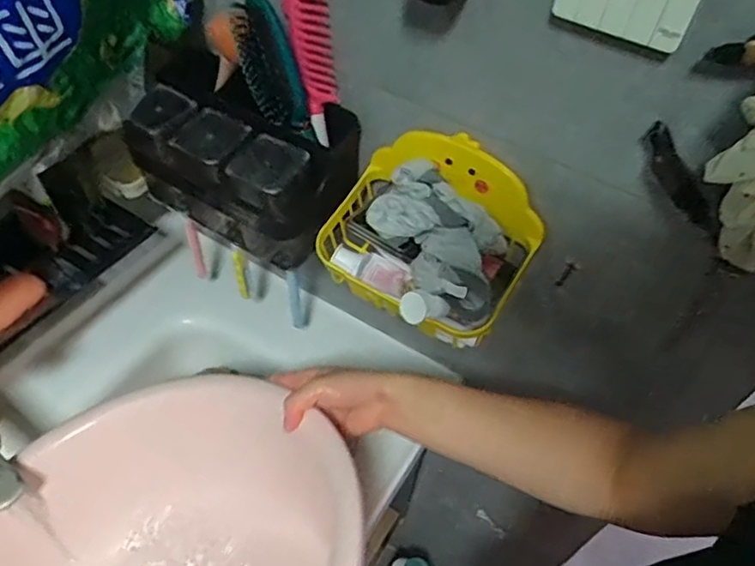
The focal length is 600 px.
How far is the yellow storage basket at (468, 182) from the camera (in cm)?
55.8
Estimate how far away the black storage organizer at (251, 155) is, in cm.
62.2
